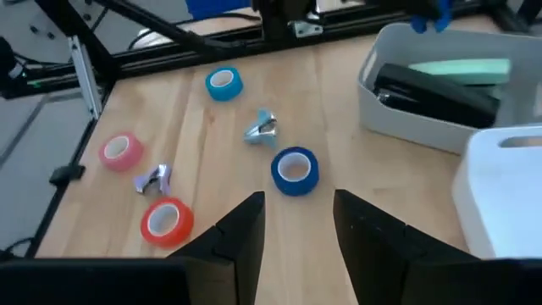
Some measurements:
Operator: What depth does the camera see the dark blue tape located at (294, 170) at in m? Format: JSON
Robot: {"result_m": 0.358}
Operator: Tell me how far into the scene the black stapler located at (435, 94) sits, measured from the camera. Answer in m. Format: JSON
Robot: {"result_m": 0.336}
Operator: Which of the spot at (131, 198) and the spot at (363, 197) is at the front, depth-wise? Format: JSON
Robot: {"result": "spot at (363, 197)"}
